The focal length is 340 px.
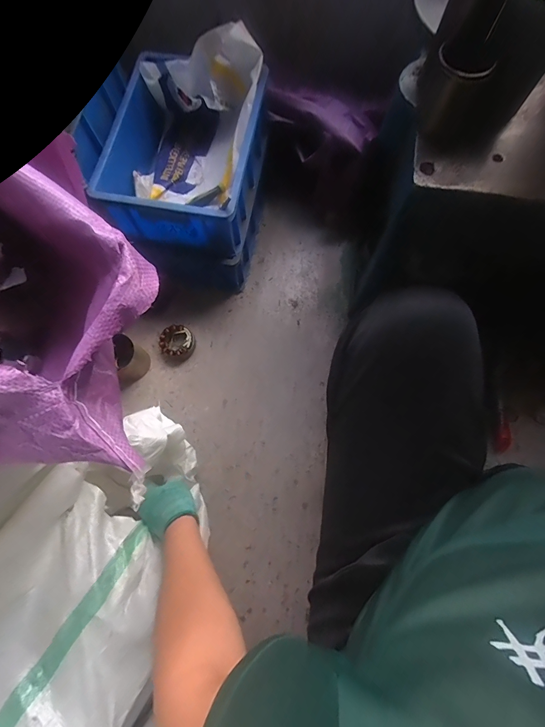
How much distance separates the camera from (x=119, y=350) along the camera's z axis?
31.61 inches

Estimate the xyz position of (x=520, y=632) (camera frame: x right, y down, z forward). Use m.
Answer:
(0.125, 0.135, 0.170)

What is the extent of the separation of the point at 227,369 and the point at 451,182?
0.604m

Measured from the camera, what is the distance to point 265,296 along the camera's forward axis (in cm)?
92.4

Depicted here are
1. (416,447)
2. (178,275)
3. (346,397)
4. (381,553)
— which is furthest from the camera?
(178,275)

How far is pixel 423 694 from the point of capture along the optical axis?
0.148 meters

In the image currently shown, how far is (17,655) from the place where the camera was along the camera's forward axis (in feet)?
1.453

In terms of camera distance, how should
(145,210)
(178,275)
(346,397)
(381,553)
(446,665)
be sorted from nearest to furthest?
(446,665), (381,553), (346,397), (145,210), (178,275)

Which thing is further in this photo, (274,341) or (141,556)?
(274,341)

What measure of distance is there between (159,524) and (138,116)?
2.827ft

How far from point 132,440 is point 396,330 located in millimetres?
450

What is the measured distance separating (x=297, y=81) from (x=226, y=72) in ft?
1.886

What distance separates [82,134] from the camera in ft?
2.119

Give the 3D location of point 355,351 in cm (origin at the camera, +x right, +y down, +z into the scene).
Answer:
(10.2, -1.5, 41.7)

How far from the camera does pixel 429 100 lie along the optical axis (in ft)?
1.539

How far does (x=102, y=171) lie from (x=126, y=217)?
0.297 ft

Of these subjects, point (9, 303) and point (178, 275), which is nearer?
point (9, 303)

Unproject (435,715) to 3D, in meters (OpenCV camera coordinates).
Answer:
(0.067, 0.144, 0.139)

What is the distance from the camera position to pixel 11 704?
0.428 metres

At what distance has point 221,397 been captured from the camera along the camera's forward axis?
0.848 m

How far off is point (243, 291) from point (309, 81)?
0.806 metres

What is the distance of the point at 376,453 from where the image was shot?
41.6 centimetres

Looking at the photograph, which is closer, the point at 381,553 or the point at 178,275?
the point at 381,553
